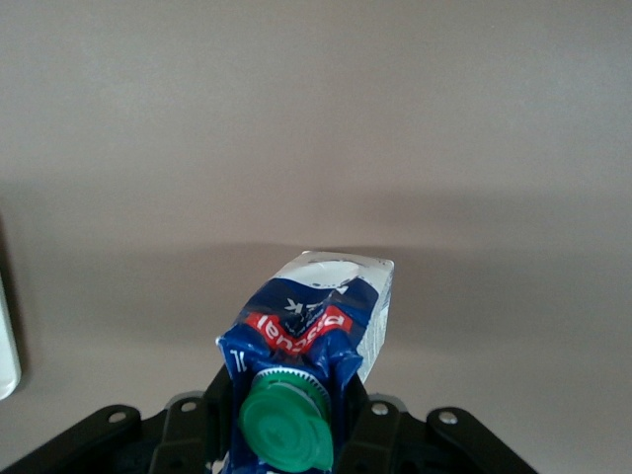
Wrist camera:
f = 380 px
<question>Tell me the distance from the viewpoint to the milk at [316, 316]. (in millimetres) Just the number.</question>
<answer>149</answer>
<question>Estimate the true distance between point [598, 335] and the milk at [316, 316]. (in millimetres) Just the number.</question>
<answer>379</answer>
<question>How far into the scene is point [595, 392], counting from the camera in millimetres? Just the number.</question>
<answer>405</answer>
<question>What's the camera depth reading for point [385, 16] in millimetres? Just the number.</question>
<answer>306</answer>
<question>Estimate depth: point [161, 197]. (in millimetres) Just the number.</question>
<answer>345</answer>
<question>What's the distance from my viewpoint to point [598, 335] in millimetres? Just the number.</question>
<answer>386</answer>
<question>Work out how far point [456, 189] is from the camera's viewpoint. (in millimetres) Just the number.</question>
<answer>345</answer>
